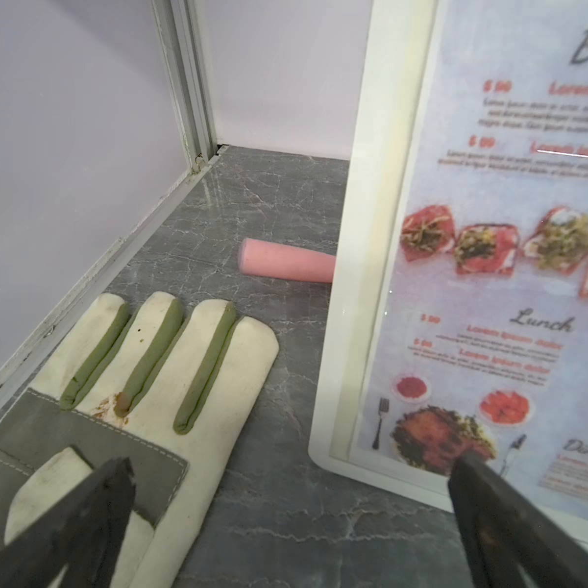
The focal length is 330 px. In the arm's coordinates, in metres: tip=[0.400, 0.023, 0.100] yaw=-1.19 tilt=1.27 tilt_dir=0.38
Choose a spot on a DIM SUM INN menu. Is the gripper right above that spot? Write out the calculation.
DIM SUM INN menu: pixel (561, 348)
Where the gripper would land: (286, 545)
Gap right in the image ~ 0.094 m
Gap up in the image ~ 0.033 m
Image right, in the arm's axes = (cos(yaw), sin(yaw)) = (cos(-1.19), sin(-1.19)) = (0.372, -0.928)
Image up, in the arm's axes = (-sin(yaw), cos(yaw)) = (0.928, 0.372)
Move = gap right * image right + gap up * image up = 0.094 * (0.372, -0.928) + 0.033 * (0.928, 0.372) = (0.066, -0.075) m
Target = tip + move = (0.400, 0.023) + (0.066, -0.075) = (0.466, -0.052) m
Distance to move = sqrt(0.066**2 + (-0.075)**2) = 0.100 m
Lined up (within 0.02 m)? 0.100 >= 0.02, so no
